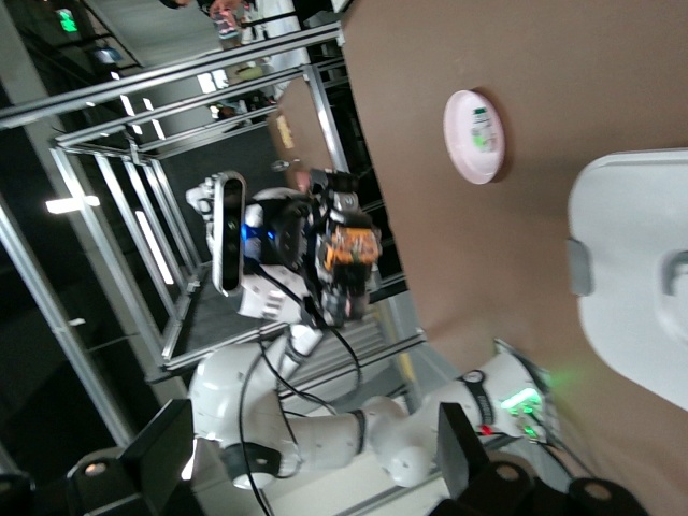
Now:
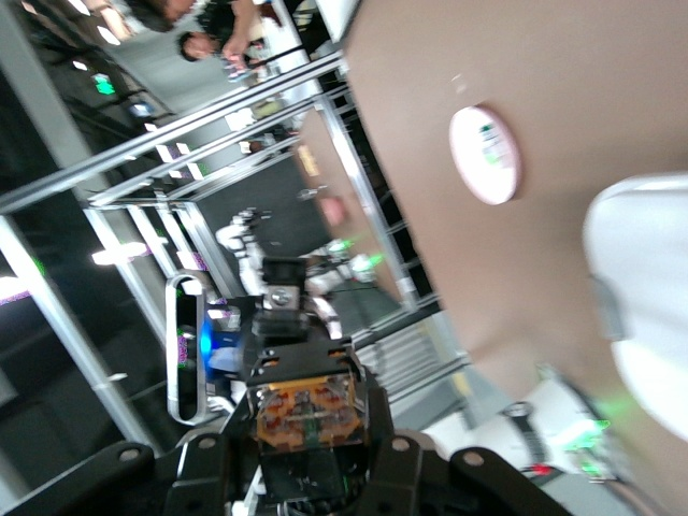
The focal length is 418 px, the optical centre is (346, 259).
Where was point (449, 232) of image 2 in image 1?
[425, 211]
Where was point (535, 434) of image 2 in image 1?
[486, 398]
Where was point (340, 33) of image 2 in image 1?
[342, 5]
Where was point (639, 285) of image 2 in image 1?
[609, 245]
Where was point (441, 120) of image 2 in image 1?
[434, 101]
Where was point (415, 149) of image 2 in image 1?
[403, 128]
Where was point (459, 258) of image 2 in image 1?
[431, 237]
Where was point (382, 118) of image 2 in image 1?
[373, 94]
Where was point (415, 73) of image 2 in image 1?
[415, 52]
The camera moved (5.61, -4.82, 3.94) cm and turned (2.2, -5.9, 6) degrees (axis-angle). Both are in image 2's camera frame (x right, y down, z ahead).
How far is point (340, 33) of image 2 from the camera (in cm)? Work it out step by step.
In image 1: (342, 5)
Lens distortion: small
With the camera's turn undone = (342, 5) rotated by (-2.2, 5.9, -6) degrees = (359, 26)
Shift in x = 359 - 340 = 19 px
Pixels from centre = 359 - 346 = 13 px
Depth = (focal length * move right - pixels from centre * move ahead) / shift = (418 * 5.61 - 13 * 3.94) / 19 = (2344.98 - 51.22) / 19 = 2293.76 / 19 = 120.7 cm
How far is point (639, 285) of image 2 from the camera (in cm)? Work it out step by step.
In image 1: (609, 245)
Lens distortion: small
With the camera's turn undone = (609, 245) rotated by (-2.2, 5.9, -6) degrees = (670, 229)
Shift in y = 229 - 285 = -56 px
Pixels from centre = 229 - 259 = -30 px
Depth = (focal length * move down - pixels from centre * move ahead) / shift = (418 * (-4.82) - (-30) * 3.94) / (-56) = (-2014.76 - (-118.2)) / (-56) = -1896.56 / (-56) = 33.9 cm
